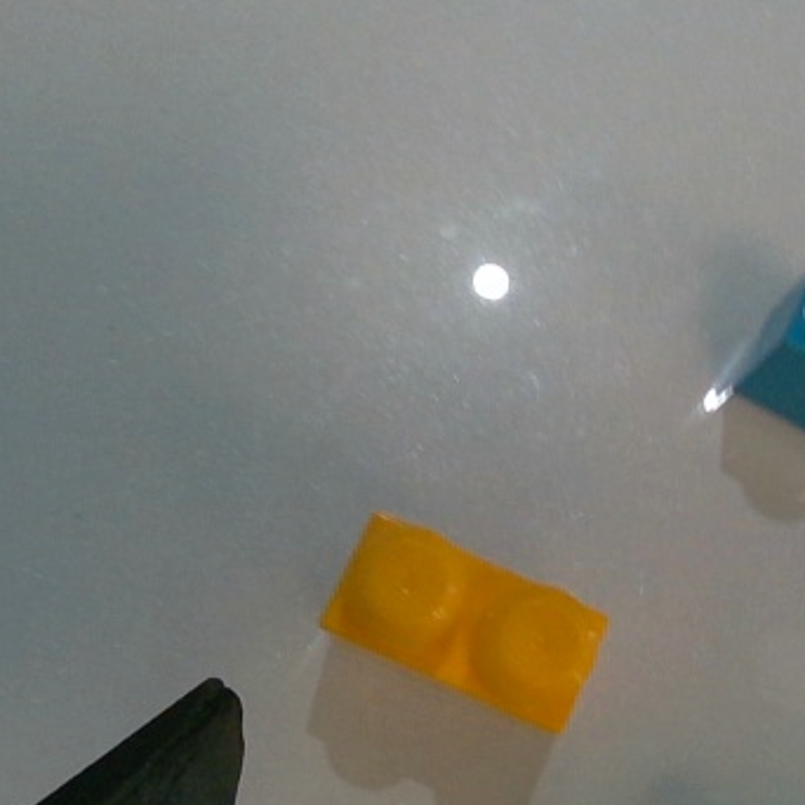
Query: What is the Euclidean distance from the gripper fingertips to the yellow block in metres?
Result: roughly 0.103 metres
